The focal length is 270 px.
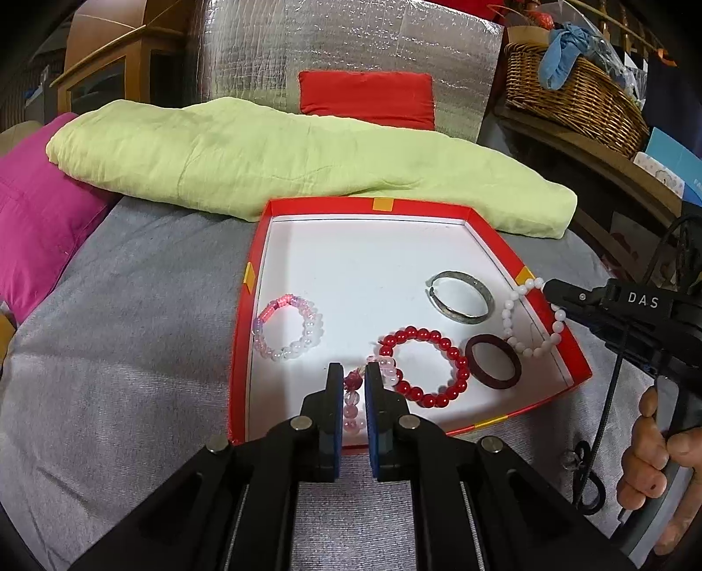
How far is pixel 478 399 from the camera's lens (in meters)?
0.16

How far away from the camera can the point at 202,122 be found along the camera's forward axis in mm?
301

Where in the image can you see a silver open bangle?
(487,299)

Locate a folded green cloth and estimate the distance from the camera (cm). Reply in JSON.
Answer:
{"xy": [263, 154], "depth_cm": 26.9}

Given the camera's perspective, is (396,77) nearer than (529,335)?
No

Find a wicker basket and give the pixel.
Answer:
(571, 88)

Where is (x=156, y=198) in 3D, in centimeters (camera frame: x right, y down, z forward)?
(-23.8, -12.6, 25.0)

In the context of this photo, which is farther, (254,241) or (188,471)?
(254,241)

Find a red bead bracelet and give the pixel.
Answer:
(461, 365)

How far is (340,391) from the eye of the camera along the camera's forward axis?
100 millimetres

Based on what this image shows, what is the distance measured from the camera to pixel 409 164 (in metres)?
0.32

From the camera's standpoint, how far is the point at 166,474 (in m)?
0.11

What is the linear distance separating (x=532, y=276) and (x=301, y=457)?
10.42 inches

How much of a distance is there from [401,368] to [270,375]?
86 mm

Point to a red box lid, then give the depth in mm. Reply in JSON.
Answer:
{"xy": [246, 308], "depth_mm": 178}

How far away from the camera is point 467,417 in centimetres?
15.1

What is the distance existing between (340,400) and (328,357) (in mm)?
82

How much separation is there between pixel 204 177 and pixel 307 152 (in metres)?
0.13

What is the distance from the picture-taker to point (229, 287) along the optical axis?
221 mm

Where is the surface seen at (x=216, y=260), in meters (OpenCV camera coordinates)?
(-0.134, -0.041, 0.243)

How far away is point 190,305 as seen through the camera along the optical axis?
19.9 centimetres

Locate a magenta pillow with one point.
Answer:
(35, 211)

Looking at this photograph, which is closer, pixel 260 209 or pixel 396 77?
pixel 260 209
